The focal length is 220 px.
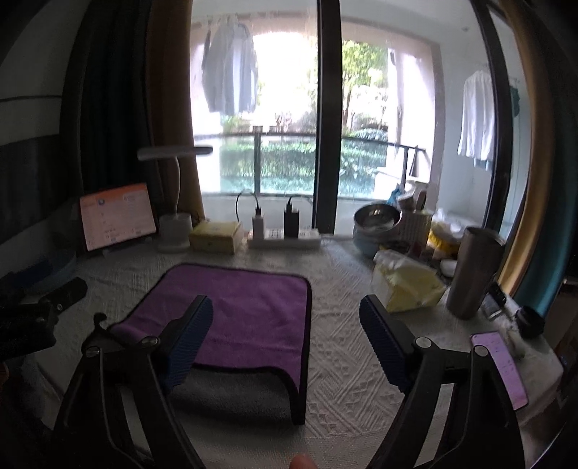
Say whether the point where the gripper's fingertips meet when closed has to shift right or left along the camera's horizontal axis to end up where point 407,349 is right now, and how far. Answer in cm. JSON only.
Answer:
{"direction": "right", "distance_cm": 4.5}

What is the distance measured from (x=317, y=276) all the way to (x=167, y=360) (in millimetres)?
404

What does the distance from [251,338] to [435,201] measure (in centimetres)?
241.3

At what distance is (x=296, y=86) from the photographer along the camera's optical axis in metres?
0.616

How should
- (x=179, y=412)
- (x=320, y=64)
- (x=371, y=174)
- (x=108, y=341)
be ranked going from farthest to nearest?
(x=371, y=174)
(x=320, y=64)
(x=108, y=341)
(x=179, y=412)

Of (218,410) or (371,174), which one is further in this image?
(371,174)

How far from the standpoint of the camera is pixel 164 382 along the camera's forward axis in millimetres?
55

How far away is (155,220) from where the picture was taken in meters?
0.587

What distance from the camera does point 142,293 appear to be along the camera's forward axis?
357mm

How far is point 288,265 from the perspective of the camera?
49.4 cm

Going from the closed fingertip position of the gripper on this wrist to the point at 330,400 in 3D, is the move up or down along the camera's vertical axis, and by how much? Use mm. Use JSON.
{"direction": "down", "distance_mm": 150}

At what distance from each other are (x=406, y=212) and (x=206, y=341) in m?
0.522

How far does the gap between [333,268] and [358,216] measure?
0.159 m

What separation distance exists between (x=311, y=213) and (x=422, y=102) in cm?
185.9

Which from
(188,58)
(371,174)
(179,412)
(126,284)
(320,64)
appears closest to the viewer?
(179,412)

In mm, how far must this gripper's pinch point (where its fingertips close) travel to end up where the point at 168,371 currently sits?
82

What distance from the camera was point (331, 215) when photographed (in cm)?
72.9

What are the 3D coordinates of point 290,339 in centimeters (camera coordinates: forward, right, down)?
(28.7, 0.6, 14.5)

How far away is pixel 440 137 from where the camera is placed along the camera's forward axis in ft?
5.512

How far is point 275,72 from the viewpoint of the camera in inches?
23.37

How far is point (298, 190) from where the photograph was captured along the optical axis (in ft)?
2.548

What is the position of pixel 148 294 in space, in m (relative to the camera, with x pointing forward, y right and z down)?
(0.351, -0.259, 0.112)

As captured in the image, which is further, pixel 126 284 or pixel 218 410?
pixel 126 284

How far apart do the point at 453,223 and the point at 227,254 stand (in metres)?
0.604

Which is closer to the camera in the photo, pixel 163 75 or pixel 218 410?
pixel 218 410

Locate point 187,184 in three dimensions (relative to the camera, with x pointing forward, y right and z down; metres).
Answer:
(0.601, -0.293, -0.153)

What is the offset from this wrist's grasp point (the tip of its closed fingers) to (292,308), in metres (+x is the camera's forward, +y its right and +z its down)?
(0.221, 0.008, 0.082)
